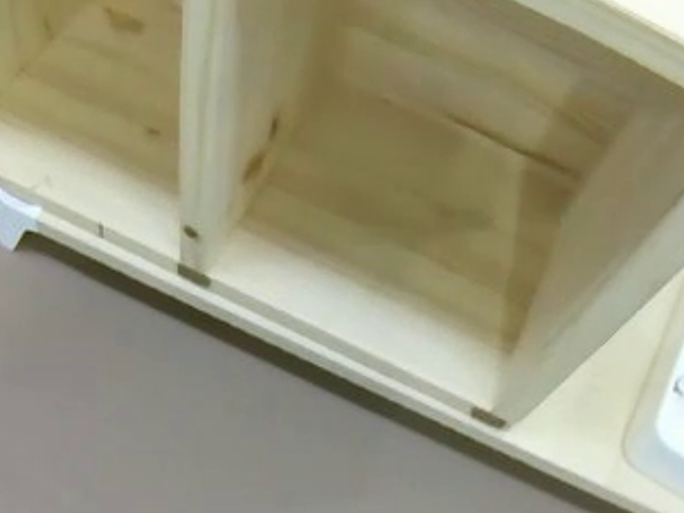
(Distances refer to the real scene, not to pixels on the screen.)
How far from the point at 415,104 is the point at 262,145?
13.9cm

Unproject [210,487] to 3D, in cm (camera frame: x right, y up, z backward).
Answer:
(-7.9, -13.5, -46.7)

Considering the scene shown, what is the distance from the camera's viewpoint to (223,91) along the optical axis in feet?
1.121

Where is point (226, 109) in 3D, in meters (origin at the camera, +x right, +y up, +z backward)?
(-0.051, 0.066, -0.355)

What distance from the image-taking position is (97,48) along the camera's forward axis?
0.536 meters

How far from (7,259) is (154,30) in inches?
7.31

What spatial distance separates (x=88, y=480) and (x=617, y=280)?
1.050ft

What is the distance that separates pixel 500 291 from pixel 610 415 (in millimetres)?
104

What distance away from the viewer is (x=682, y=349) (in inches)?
18.55

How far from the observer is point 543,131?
1.689ft

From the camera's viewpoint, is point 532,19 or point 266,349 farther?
point 266,349

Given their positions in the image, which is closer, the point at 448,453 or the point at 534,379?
the point at 534,379

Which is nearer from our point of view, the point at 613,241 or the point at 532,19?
the point at 613,241

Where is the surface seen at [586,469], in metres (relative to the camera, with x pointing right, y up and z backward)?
(0.146, -0.125, -0.459)

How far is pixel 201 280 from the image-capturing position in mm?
473

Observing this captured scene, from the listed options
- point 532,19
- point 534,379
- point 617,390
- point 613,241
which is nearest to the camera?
point 613,241

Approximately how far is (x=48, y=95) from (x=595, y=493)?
0.431m

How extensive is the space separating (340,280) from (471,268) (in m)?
0.082

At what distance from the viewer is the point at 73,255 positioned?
53.1cm

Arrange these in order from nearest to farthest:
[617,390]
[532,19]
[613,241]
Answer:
[613,241] < [532,19] < [617,390]

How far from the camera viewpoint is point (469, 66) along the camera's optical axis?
499mm

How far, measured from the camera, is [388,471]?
49.1 cm

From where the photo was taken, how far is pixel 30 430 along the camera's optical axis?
1.523 feet
